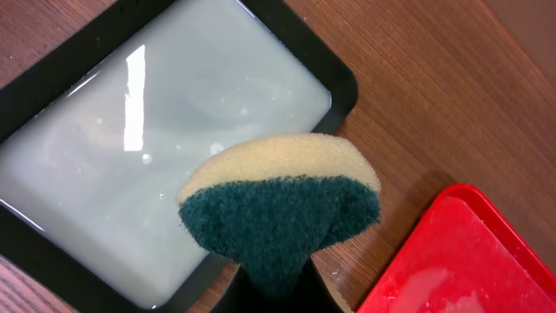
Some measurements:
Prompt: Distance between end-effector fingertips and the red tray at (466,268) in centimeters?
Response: 31.7

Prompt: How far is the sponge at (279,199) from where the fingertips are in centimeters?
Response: 4.3

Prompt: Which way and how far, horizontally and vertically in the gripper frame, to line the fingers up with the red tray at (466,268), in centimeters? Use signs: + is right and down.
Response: (21.1, 17.8)

